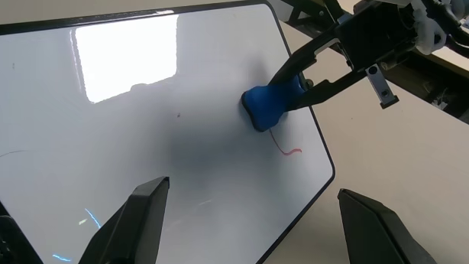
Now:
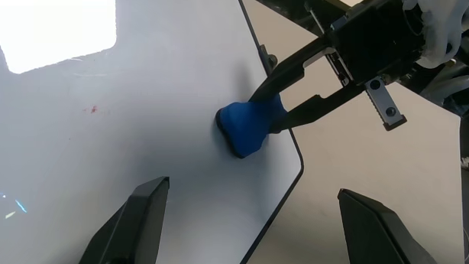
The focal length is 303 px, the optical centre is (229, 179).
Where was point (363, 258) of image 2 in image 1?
on the gripper
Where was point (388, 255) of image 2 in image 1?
on the gripper
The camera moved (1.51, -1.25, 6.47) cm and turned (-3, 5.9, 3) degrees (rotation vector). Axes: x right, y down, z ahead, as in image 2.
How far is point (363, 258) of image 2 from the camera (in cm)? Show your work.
In image 1: it moves with the camera, so can't triangulate
Depth by eye ~ 10.7 cm
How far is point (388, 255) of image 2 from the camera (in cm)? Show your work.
In image 1: it moves with the camera, so can't triangulate
Depth by eye ~ 9.1 cm
